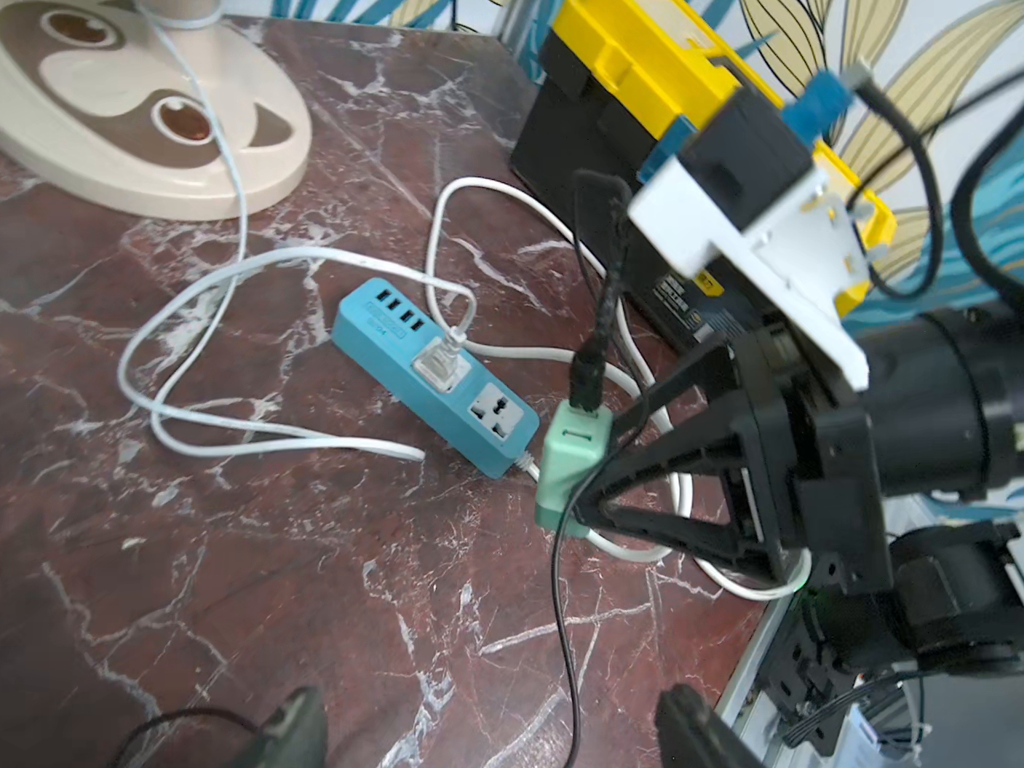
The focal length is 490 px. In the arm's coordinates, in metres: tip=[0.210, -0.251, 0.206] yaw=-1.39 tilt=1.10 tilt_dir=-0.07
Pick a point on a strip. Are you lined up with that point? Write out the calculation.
Strip: pixel (437, 372)
Spot straight below the gripper: (318, 742)
Gap right in the image ≈ 0.036 m
Gap up in the image ≈ 0.204 m
Image right, in the arm's axes = (cos(yaw), sin(yaw)) = (cos(-1.39), sin(-1.39)) = (0.180, -0.984)
Image up, in the arm's axes = (-sin(yaw), cos(yaw)) = (0.984, 0.180)
Move = gap right × image right + gap up × image up = 0.036 × (0.180, -0.984) + 0.204 × (0.984, 0.180) = (0.207, 0.001) m
Target = tip + move = (0.210, -0.251) + (0.207, 0.001) = (0.417, -0.250) m
Length of the move = √(0.207² + 0.001²) = 0.207 m
Lined up (within 0.02 m)? 0.207 ≥ 0.02, so no
